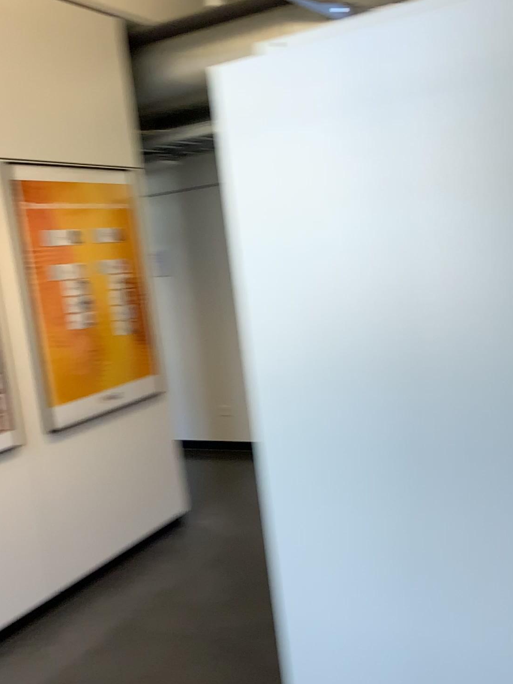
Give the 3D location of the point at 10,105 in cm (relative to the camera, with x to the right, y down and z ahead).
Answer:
(-112, -108, 342)

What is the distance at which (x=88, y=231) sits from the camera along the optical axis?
3821 millimetres

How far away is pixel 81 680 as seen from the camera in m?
2.92

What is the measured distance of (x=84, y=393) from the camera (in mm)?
3768

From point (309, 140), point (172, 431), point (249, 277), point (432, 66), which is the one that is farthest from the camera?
point (172, 431)

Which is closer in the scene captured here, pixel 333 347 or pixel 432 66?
pixel 432 66

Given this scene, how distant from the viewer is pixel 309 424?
1217mm

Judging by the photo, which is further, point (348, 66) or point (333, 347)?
point (333, 347)

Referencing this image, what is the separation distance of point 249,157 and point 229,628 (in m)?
2.52

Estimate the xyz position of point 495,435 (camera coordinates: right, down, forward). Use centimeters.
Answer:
(34, 13, 108)

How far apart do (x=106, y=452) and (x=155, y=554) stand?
639mm

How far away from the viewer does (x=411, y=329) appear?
1112mm

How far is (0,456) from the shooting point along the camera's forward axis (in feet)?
10.8

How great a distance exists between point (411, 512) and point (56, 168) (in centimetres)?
298

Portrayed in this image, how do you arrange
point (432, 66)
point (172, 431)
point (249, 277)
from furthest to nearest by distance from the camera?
point (172, 431) > point (249, 277) > point (432, 66)

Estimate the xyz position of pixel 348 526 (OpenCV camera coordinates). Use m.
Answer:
(0.15, 0.30, 1.21)

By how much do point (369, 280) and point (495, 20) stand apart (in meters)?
0.39

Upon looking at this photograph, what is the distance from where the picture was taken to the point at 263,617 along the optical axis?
3.27 metres

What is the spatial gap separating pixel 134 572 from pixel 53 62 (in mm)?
2590

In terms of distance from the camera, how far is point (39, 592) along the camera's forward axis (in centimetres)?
348

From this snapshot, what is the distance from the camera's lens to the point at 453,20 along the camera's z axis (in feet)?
3.36

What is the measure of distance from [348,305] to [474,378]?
8.6 inches
